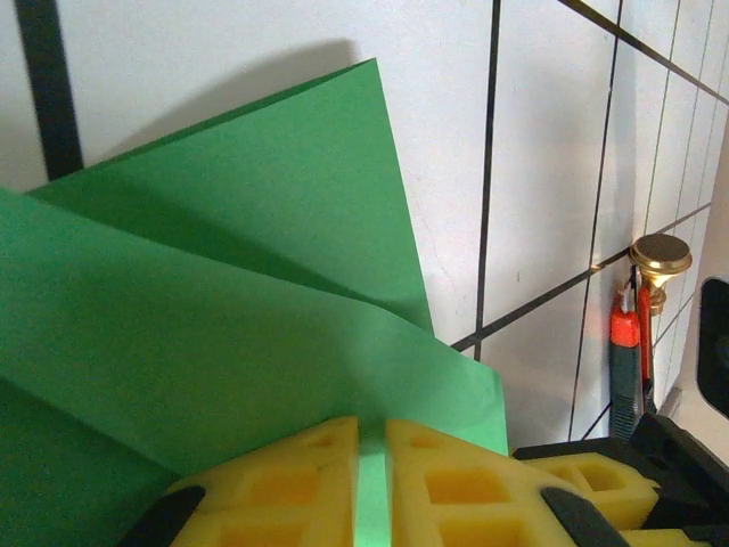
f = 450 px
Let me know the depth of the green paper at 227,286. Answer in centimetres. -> ~6.6 cm
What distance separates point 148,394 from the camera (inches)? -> ~2.4 in
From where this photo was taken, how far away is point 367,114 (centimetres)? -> ~8.4 cm
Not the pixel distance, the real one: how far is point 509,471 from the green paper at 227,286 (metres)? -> ~0.051 m
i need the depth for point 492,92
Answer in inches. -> ~4.7 in
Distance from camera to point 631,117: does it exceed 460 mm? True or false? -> false
